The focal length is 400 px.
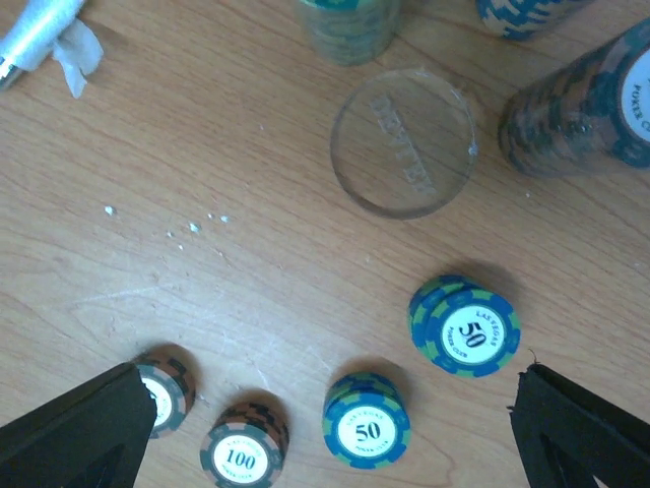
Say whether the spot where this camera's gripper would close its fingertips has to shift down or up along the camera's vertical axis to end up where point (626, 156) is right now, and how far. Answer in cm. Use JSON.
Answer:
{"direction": "up", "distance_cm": 5.7}

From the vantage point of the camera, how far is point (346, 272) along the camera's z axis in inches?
7.30

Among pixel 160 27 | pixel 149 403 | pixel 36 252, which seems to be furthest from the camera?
pixel 36 252

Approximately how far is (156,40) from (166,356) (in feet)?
0.484

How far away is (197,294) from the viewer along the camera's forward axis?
192 mm

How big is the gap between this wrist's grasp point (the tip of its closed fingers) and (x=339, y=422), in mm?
97

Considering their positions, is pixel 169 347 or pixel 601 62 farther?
pixel 169 347

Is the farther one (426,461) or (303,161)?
(426,461)

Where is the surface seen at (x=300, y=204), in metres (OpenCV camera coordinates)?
(-0.012, -0.017, 0.181)

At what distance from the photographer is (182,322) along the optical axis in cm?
19.5

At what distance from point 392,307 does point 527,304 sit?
0.062 meters

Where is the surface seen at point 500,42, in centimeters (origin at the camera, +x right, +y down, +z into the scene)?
(7.2, -8.3, 16.3)

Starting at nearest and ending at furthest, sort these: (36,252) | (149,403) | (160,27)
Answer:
(149,403)
(160,27)
(36,252)

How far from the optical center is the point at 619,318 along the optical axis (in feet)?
0.592

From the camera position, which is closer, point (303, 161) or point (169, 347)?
point (303, 161)

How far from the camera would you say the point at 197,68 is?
0.173m

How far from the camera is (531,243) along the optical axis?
17.7 centimetres

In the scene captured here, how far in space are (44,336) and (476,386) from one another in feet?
0.717

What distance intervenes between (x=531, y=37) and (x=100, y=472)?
0.198 m

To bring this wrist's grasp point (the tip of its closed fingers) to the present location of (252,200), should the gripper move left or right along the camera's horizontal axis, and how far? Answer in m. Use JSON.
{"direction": "left", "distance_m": 0.034}

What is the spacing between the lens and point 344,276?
18.6cm

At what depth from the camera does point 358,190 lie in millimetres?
178

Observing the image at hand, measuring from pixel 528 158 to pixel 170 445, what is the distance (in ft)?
0.721

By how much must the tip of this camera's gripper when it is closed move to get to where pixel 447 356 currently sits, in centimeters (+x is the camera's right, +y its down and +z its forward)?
(5.2, 1.5, 7.6)

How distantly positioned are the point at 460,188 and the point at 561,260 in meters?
0.057

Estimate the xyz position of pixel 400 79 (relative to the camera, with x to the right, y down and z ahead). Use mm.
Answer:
(32, -69, 168)

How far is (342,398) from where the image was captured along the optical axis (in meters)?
0.180
